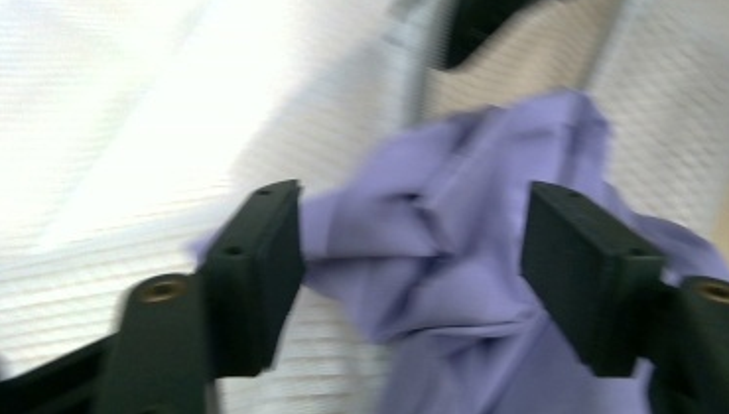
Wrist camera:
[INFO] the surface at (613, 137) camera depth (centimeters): 22.7
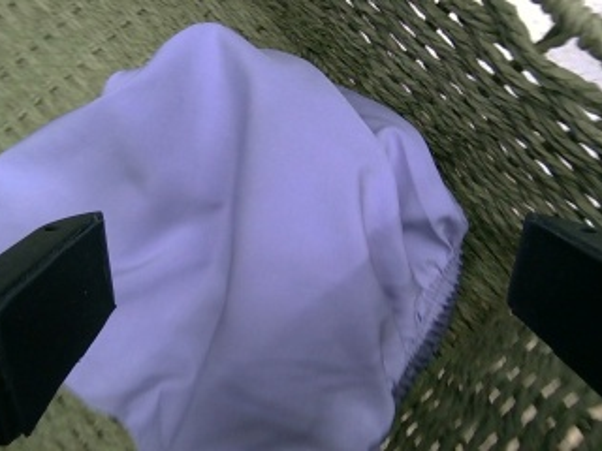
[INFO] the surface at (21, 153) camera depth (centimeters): 16.7
